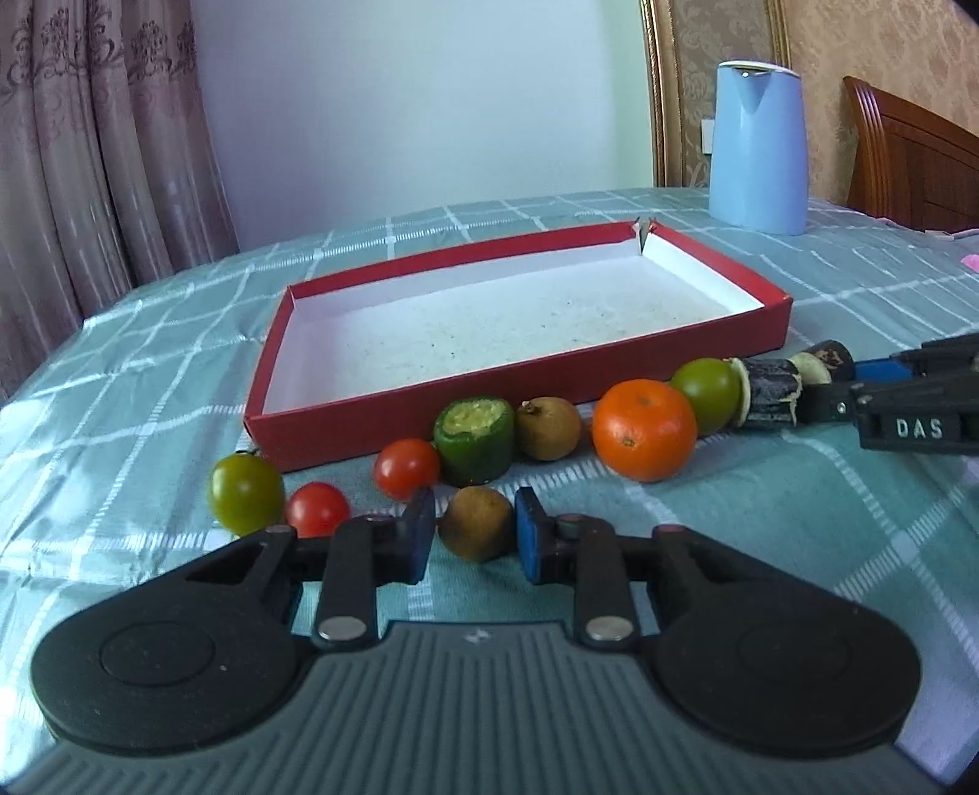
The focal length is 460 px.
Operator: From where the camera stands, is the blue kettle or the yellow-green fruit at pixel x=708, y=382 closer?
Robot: The yellow-green fruit
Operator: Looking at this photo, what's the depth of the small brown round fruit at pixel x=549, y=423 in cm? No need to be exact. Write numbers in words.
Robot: Nineteen centimetres
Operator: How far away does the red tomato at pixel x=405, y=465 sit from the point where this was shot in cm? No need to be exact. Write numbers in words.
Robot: Eighteen centimetres
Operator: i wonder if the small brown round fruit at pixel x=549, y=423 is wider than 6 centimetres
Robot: No
